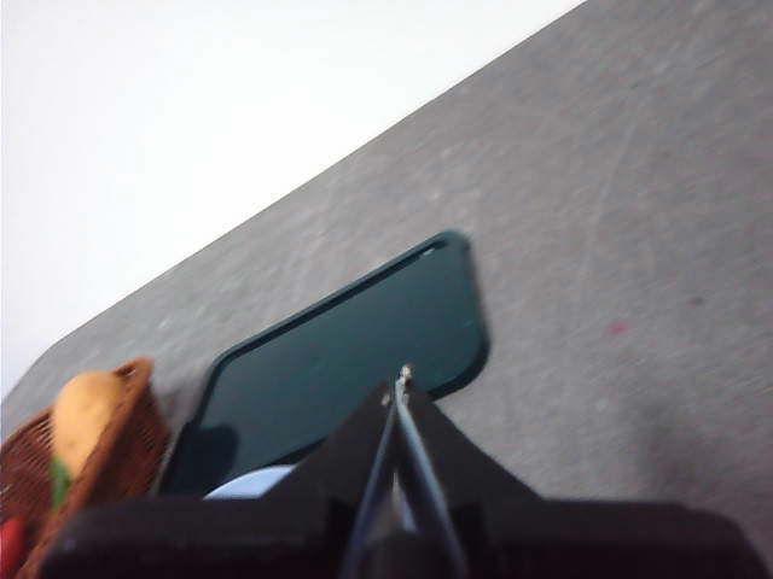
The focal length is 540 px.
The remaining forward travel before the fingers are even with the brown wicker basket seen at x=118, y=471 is 20.9 centimetres.
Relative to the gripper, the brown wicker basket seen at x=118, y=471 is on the left.
